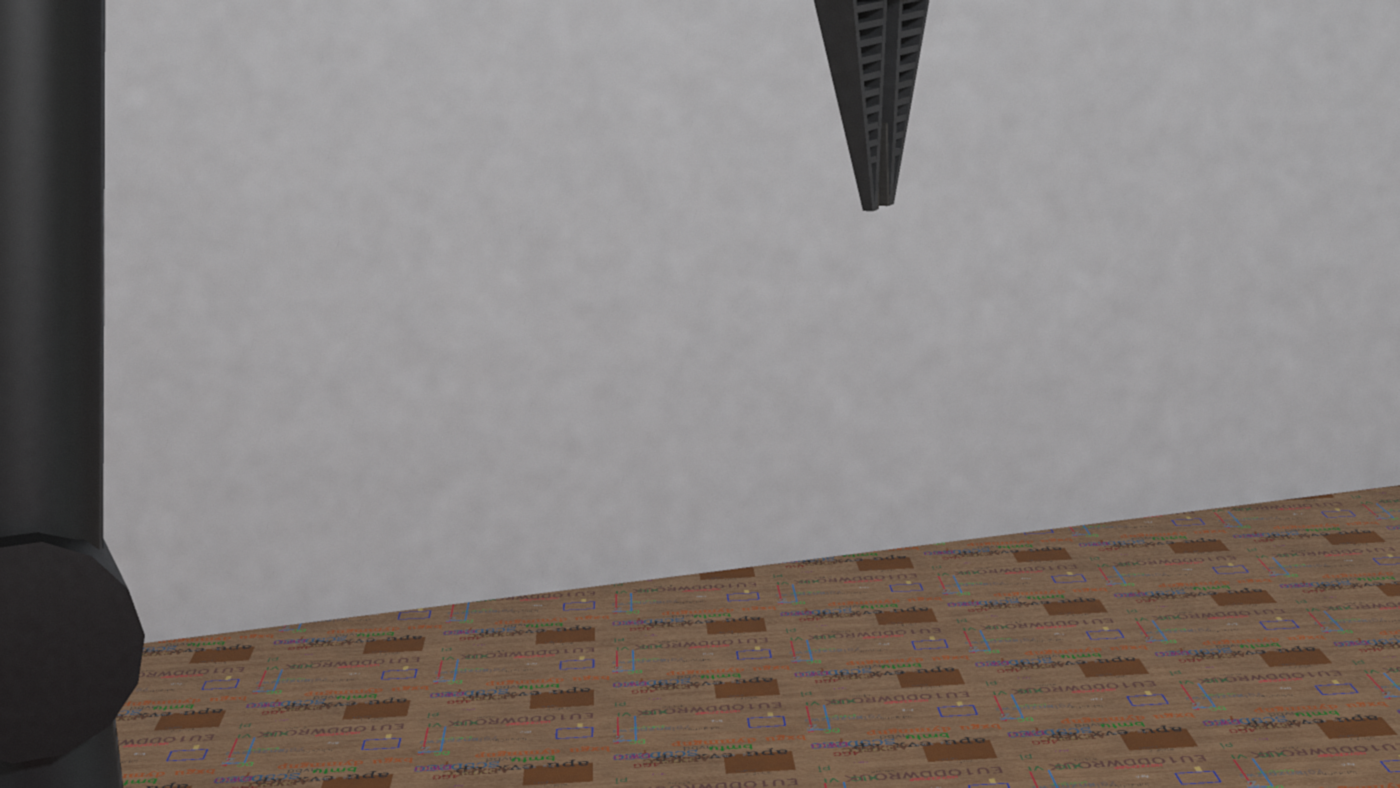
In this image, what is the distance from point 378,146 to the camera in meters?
3.459

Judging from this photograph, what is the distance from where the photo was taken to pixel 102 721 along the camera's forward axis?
0.762m

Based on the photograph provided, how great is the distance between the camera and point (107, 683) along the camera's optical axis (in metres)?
0.760

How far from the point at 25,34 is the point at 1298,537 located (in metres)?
3.358

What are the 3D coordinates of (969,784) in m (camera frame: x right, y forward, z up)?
(0.354, 2.859, -0.513)

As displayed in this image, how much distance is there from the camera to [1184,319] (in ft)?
12.771

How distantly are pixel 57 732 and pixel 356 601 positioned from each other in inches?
113.64

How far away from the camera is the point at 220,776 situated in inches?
117.86

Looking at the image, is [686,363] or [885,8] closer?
[885,8]

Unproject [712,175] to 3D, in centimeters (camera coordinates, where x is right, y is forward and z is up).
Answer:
(2.1, 361.0, 36.2)

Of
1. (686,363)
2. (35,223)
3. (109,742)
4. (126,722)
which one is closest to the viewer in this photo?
(35,223)

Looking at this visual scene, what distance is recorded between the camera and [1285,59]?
383.2 centimetres

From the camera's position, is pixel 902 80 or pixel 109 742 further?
pixel 902 80

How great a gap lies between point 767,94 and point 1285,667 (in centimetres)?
123.6

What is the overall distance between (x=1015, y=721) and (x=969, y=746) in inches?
4.34

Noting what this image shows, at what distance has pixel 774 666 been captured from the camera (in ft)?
10.855

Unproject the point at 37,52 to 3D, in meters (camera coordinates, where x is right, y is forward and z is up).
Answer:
(-0.219, 0.721, 0.113)

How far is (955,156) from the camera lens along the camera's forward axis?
146.17 inches

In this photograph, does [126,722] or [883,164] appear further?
[126,722]

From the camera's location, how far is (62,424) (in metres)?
0.752

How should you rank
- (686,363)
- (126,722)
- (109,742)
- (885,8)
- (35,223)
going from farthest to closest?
(686,363) → (126,722) → (885,8) → (109,742) → (35,223)

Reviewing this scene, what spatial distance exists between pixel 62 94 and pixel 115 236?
274.9 centimetres

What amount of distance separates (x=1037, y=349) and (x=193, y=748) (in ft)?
5.299
